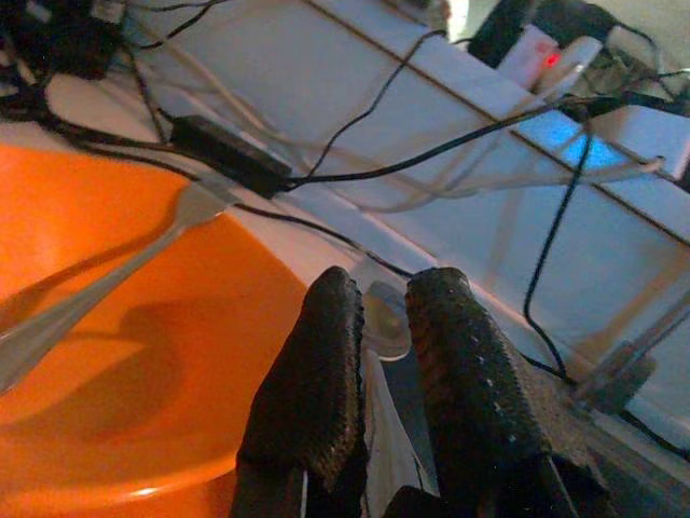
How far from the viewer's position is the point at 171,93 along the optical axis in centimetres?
51.0

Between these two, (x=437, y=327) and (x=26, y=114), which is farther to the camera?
(x=26, y=114)

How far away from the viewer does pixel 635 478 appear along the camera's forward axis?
16.12 inches

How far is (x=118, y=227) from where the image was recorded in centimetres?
23.0

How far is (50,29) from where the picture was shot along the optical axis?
0.424 metres

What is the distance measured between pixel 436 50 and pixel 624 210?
0.797ft

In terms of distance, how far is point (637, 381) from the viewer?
15.75 inches

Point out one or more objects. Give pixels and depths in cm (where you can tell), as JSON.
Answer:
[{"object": "orange bowl", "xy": [129, 378], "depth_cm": 19.5}, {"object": "metal utensil", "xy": [97, 292], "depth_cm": 18.9}, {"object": "pale spoon", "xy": [386, 325]}]

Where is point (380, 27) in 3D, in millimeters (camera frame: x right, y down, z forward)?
(31, -230, 429)

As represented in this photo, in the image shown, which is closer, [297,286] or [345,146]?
[297,286]

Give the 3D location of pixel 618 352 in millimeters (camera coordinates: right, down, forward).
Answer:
(265, 92, 423)

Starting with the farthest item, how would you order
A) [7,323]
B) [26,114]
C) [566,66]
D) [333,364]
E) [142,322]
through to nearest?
[566,66]
[26,114]
[142,322]
[7,323]
[333,364]

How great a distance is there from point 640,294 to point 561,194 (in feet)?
0.442

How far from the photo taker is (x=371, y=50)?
0.440m

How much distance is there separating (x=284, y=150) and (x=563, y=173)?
0.296 m

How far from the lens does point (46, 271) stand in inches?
8.11

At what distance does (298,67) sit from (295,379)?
0.463 m

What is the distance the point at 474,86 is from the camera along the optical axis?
42.1 cm
